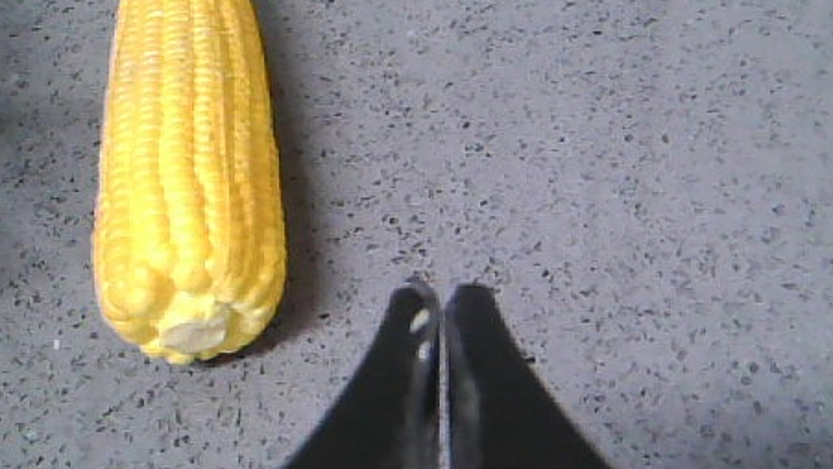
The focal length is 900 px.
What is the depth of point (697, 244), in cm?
26.5
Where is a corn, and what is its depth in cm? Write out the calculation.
Position in the image: (191, 250)
Edge pixels: (102, 148), (272, 139)
Size in pixels = √((272 − 102)² + (148 − 139)²) = 170 px
Real size ≈ 4.7 cm
Depth = focal length × real size / size in pixels = 900 × 4.7 / 170 = 24.9 cm
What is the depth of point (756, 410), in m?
0.233
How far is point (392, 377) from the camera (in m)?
0.090
